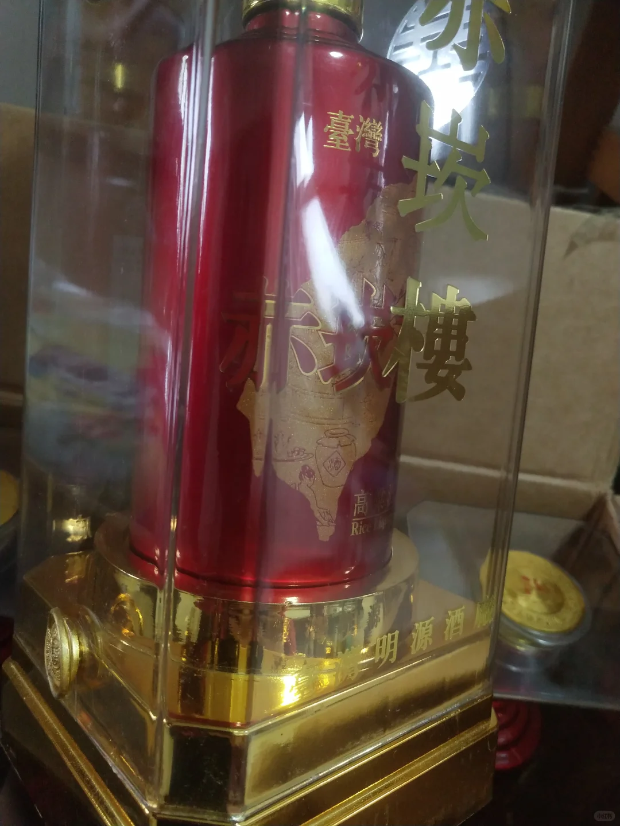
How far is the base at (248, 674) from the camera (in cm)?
23.3
